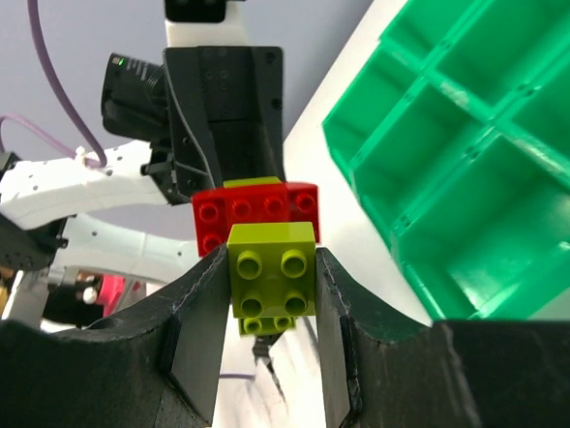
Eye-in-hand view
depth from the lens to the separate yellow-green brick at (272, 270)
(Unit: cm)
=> 13.8
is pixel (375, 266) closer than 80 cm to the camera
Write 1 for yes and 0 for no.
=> 1
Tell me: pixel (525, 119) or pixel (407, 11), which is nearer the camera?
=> pixel (525, 119)
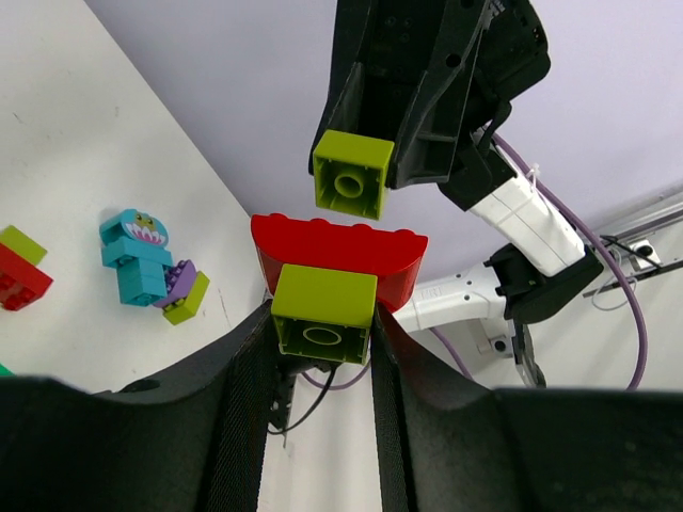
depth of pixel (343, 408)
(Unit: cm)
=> 78.1
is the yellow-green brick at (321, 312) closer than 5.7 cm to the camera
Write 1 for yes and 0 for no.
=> 0
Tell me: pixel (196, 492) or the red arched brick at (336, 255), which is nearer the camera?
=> pixel (196, 492)
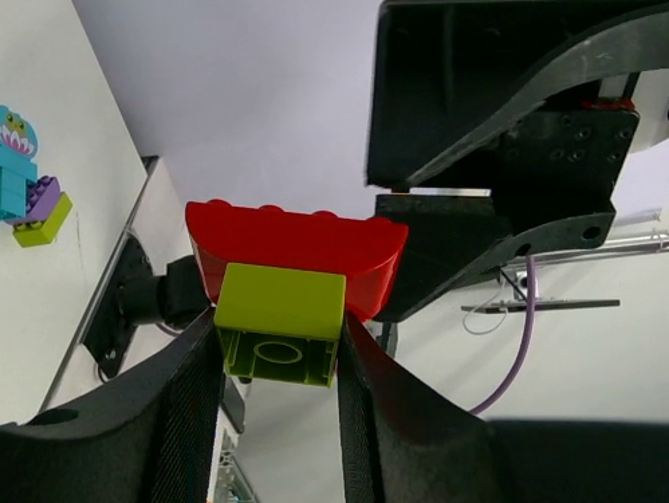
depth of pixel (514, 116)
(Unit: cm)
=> 16.2
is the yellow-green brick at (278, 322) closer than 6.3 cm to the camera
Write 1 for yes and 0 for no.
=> 0
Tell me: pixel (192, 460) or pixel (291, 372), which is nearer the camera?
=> pixel (192, 460)
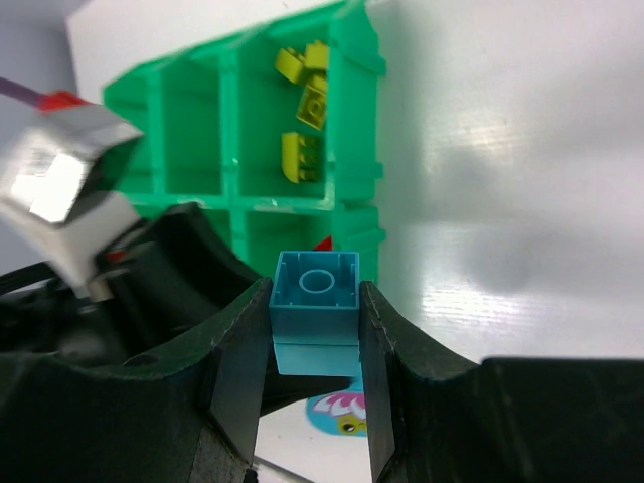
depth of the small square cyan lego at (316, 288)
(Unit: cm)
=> 15.6
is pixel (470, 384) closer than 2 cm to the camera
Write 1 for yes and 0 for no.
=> 0
